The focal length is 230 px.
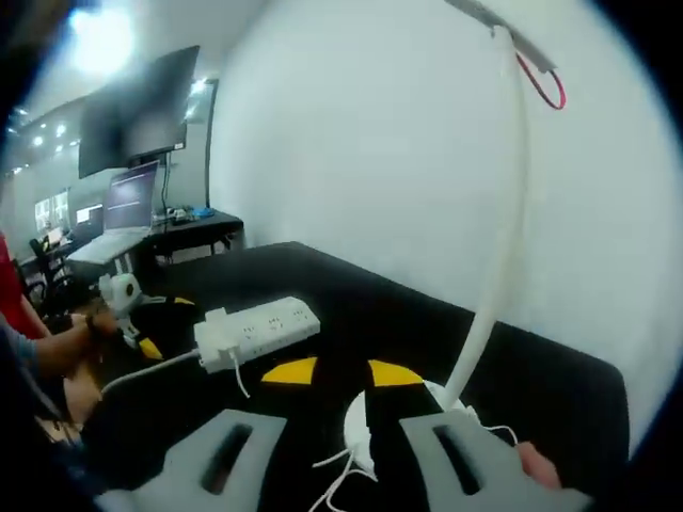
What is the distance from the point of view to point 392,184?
20.94 inches

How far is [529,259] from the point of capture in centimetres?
31.8

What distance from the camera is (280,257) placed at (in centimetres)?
72.0

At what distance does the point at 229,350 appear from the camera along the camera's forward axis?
0.222m

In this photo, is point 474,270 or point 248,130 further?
point 248,130

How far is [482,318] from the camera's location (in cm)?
14.1

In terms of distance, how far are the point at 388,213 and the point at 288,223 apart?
19.99 inches

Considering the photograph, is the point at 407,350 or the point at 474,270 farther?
the point at 474,270

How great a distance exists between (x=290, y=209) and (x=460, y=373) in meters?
0.858

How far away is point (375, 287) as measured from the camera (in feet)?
1.801

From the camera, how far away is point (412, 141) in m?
0.456

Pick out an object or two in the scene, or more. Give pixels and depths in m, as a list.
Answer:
- lamp (509, 224): 0.115 m

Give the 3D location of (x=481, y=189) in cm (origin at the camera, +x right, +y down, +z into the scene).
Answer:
(27.2, -13.4, 36.7)

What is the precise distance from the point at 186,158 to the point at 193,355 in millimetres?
2530

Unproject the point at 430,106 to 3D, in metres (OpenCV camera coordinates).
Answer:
(0.195, -0.337, 0.391)

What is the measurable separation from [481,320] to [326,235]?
0.656 m

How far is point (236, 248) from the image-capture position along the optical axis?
1.423 metres
